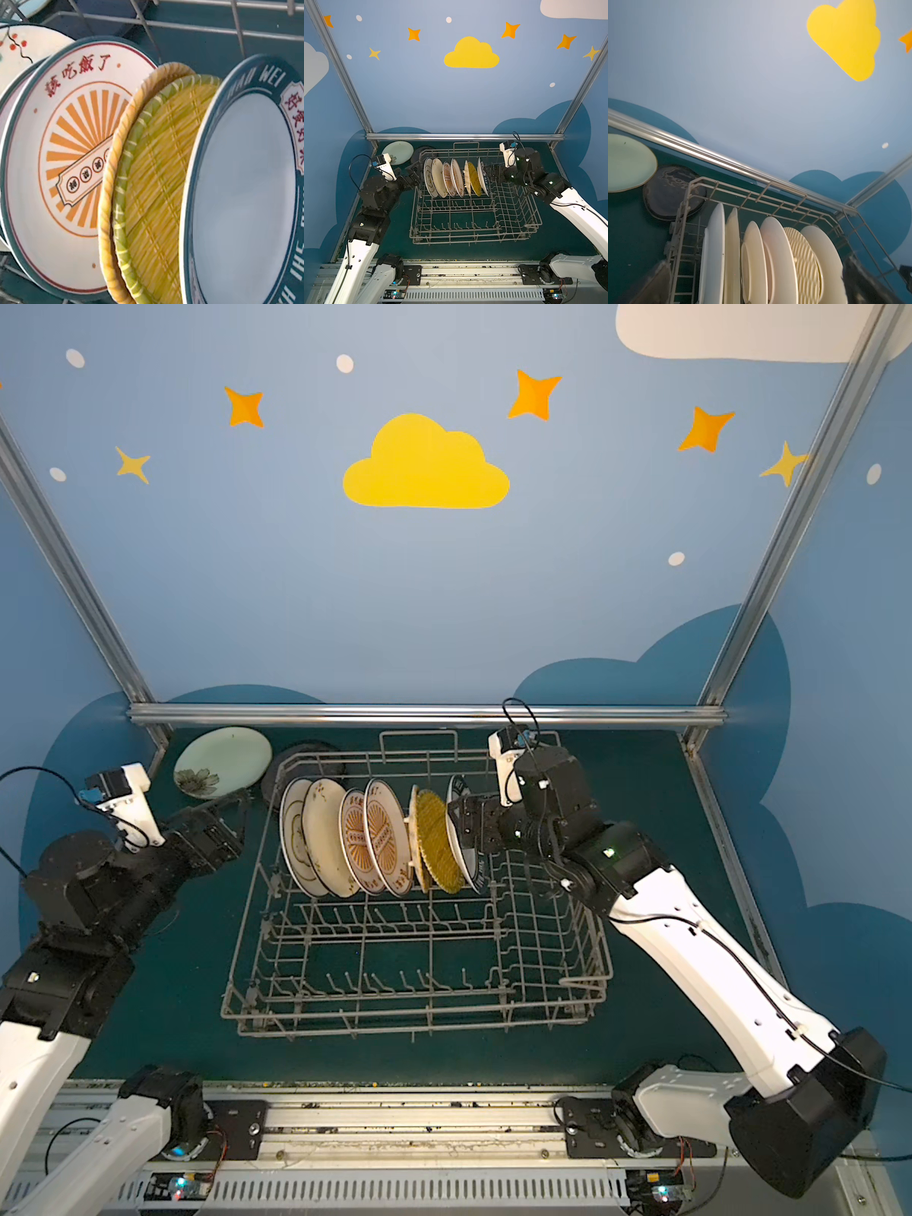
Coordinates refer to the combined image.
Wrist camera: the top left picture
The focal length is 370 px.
Question: If you measured straight from the dark-rimmed plate located at (248, 210) to the sunburst plate located at (55, 192) with a ruler, what would you get?
Answer: Approximately 0.148 m.

Question: If you measured straight from the spot at (6, 230) to the spot at (49, 172) with a ruler, what would you get?
Answer: Approximately 0.054 m.

Question: If you measured straight from the spot at (205, 122) to the spot at (247, 72) with a ruler, what would you get?
Answer: Approximately 0.059 m.

Question: If you measured straight from the spot at (4, 111) to the spot at (272, 228) with a ruler, what would you get?
Answer: Approximately 0.229 m.

